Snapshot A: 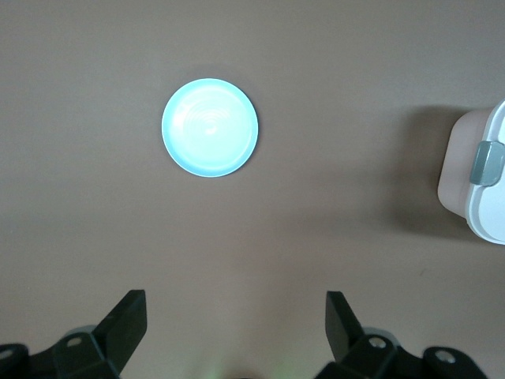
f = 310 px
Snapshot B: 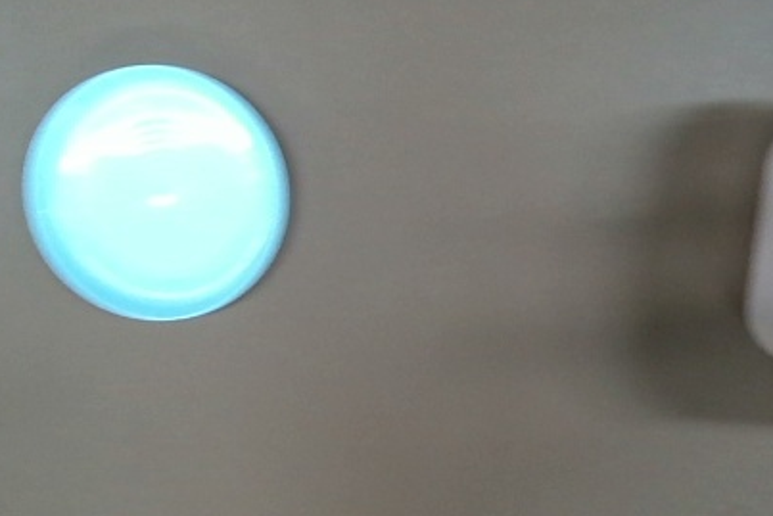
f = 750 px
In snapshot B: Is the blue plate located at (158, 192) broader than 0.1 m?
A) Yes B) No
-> A
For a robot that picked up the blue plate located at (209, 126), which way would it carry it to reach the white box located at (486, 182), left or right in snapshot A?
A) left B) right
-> B
